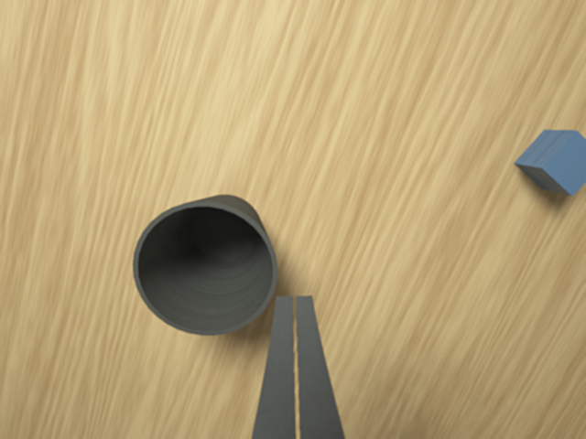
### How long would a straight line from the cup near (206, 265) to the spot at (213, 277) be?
1.6 cm.

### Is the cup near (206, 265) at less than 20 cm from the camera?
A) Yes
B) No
B

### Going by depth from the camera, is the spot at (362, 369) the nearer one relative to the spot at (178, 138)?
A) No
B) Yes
A

